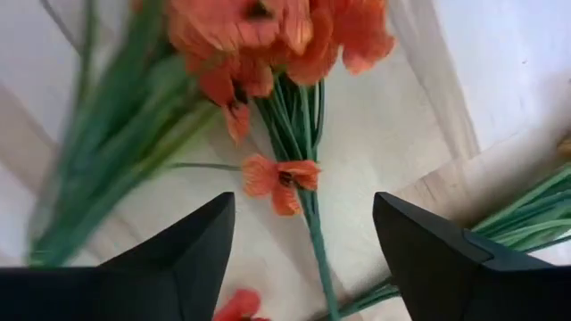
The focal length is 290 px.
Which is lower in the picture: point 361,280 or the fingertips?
Point 361,280
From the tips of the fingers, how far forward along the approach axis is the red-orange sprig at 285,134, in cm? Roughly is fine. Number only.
2
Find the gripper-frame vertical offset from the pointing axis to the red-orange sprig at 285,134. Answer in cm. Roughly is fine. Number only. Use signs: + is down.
-2
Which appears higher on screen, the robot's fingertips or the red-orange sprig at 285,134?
The red-orange sprig at 285,134
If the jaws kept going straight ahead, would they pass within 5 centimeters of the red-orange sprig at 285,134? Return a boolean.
True
